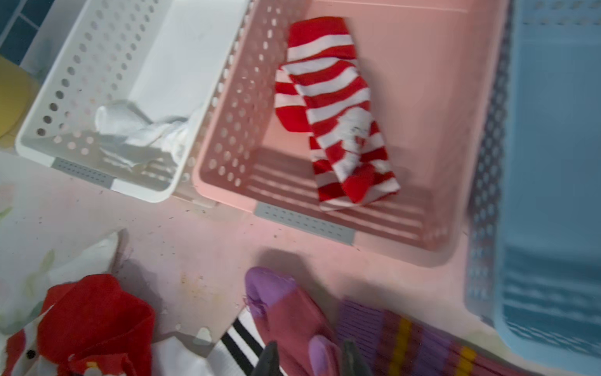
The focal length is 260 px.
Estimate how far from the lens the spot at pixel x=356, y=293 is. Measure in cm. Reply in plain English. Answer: From the viewpoint of this photo, the spot at pixel x=356, y=293 is 25.4 cm away.
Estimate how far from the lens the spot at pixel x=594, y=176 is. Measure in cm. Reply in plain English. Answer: From the viewpoint of this photo, the spot at pixel x=594, y=176 is 23.7 cm away.
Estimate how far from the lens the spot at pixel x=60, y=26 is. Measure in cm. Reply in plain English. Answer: From the viewpoint of this photo, the spot at pixel x=60, y=26 is 47.0 cm away.
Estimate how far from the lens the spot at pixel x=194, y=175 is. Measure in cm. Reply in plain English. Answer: From the viewpoint of this photo, the spot at pixel x=194, y=175 is 22.0 cm away.
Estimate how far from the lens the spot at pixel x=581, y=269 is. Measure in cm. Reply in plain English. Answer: From the viewpoint of this photo, the spot at pixel x=581, y=269 is 22.0 cm away.
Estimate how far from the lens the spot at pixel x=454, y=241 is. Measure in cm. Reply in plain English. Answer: From the viewpoint of this photo, the spot at pixel x=454, y=241 is 17.6 cm away.
